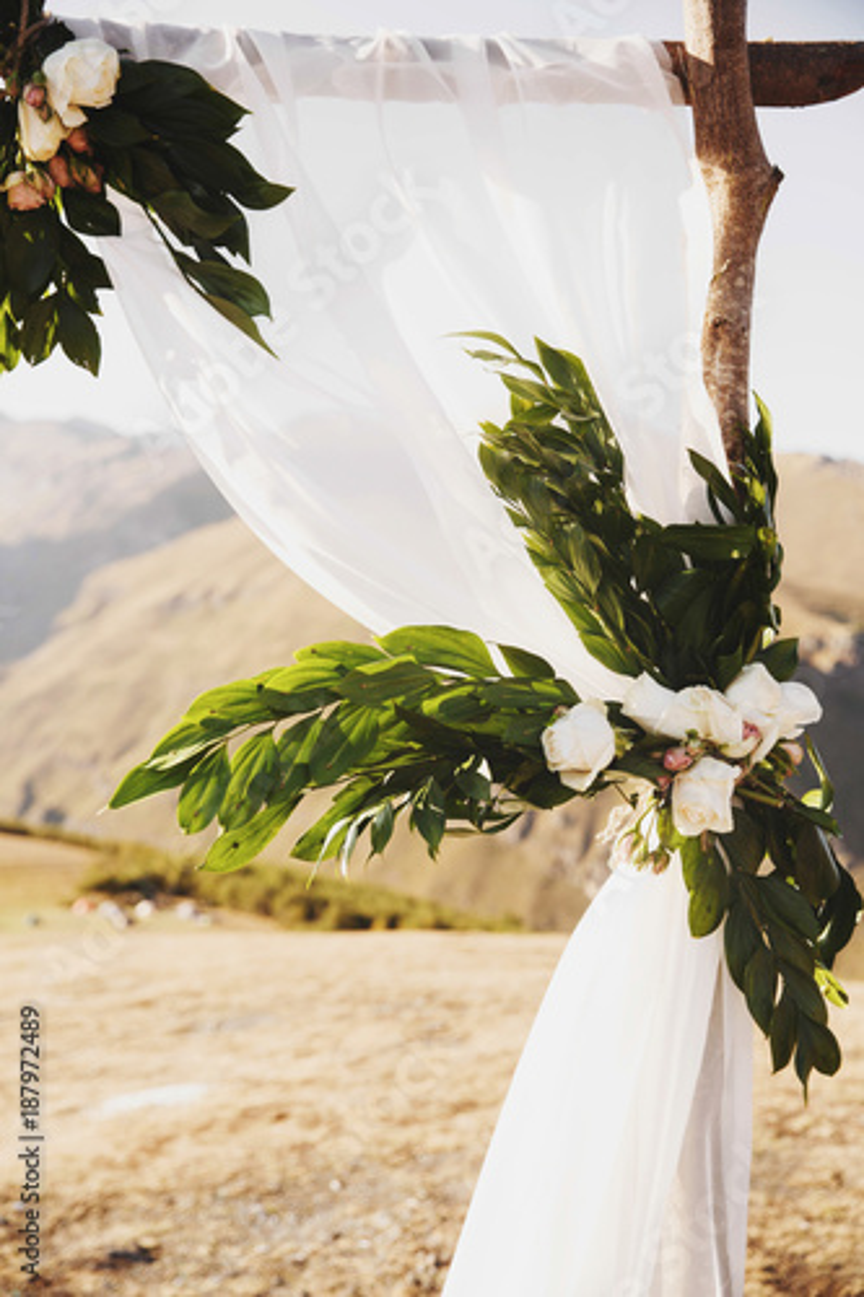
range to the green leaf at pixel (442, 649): 4.5 feet
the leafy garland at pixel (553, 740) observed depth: 4.3 feet
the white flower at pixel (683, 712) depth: 4.4 feet
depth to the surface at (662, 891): 4.6 feet
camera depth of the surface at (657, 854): 4.5 feet
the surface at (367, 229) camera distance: 4.6 feet
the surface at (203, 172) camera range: 4.4 feet
